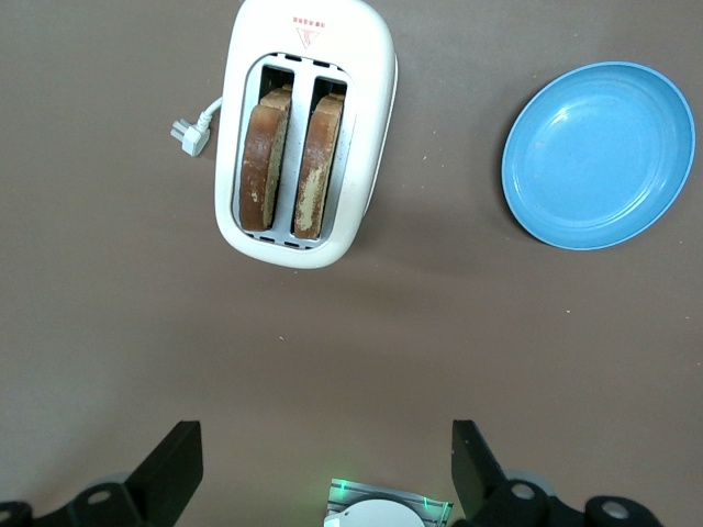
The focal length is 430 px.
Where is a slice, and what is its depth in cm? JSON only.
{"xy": [323, 131], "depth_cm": 29.1}
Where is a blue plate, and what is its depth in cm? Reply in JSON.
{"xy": [601, 145], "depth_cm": 46.1}
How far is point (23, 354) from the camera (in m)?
0.633
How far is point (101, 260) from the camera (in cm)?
56.9
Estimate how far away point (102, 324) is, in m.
0.604
